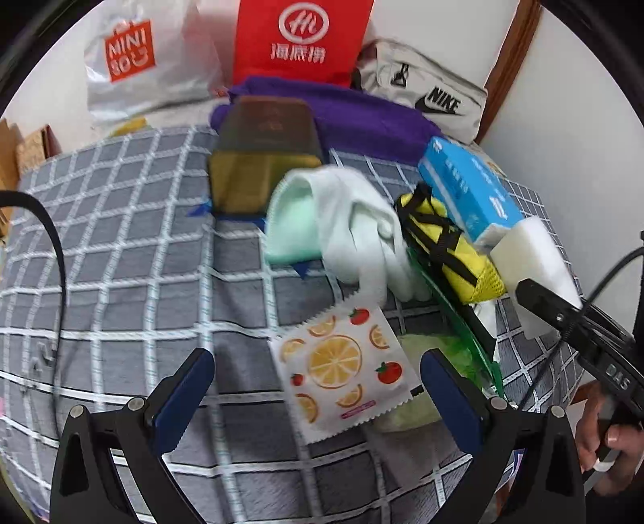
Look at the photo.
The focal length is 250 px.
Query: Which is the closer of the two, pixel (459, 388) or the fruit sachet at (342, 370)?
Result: pixel (459, 388)
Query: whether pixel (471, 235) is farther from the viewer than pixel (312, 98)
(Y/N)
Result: N
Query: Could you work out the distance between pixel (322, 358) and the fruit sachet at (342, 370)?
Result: about 1.2cm
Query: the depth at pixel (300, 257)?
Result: about 16.0cm
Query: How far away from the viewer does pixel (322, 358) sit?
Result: about 12.3cm
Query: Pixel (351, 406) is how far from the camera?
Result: about 10.8cm
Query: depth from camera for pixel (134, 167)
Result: about 18.6cm
